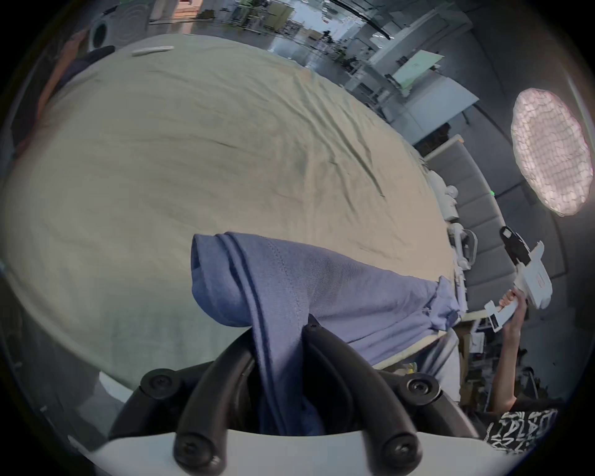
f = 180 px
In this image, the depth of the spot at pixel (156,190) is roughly 162 mm.
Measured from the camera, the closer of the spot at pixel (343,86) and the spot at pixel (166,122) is the spot at pixel (166,122).
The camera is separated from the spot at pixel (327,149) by 354 mm.
